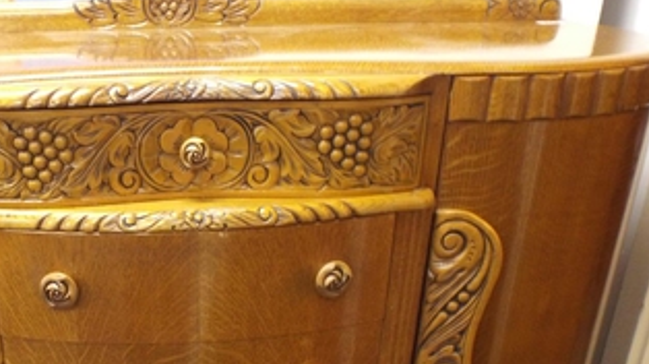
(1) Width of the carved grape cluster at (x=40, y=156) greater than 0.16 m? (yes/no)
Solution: No
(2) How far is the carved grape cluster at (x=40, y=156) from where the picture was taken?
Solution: ~1.27 m
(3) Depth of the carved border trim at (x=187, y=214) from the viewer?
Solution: ~1.28 m
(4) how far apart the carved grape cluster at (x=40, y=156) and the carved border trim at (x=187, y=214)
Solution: ~0.19 m
